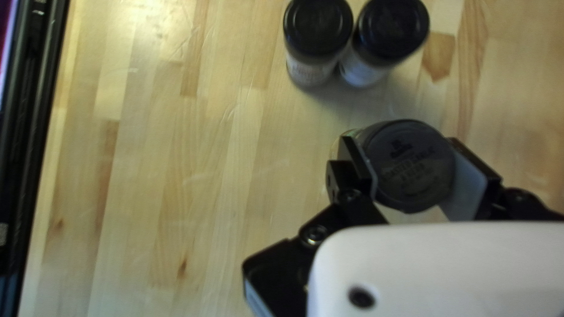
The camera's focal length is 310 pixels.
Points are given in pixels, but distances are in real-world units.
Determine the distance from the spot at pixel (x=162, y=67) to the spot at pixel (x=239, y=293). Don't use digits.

Twenty-four centimetres

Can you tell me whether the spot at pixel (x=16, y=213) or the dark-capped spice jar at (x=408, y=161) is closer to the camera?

The dark-capped spice jar at (x=408, y=161)

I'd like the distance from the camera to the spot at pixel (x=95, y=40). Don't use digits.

Thirty-one centimetres

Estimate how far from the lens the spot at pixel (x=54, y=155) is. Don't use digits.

Thirty-one centimetres

